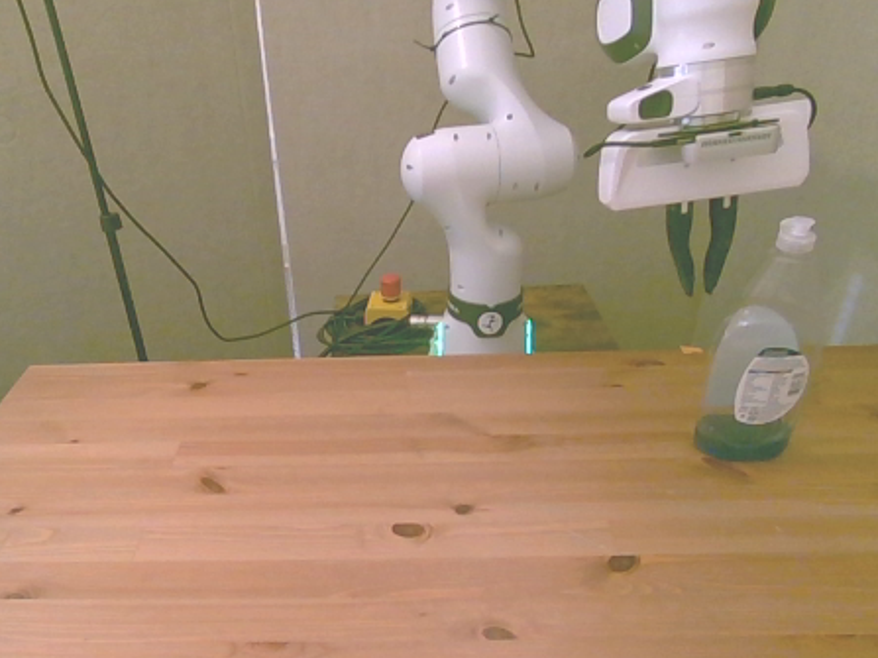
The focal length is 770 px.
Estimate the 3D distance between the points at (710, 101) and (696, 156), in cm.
5.4
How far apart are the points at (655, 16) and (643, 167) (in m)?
0.135
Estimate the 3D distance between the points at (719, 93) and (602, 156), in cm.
11.5
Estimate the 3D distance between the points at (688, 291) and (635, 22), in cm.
26.4
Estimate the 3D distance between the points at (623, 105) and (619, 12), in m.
0.100
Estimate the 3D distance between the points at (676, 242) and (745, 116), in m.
0.127
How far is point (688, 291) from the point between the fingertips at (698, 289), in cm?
1.8
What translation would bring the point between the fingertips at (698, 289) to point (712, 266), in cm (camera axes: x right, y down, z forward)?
0.7, -2.2, -1.6
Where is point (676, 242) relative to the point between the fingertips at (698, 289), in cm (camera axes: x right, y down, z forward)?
-3.2, -4.4, -2.5
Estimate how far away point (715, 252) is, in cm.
77.8
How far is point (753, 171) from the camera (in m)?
0.742
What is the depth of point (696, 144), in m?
0.735
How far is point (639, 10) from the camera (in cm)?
72.0
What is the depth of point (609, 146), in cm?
74.2
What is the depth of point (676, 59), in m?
0.702
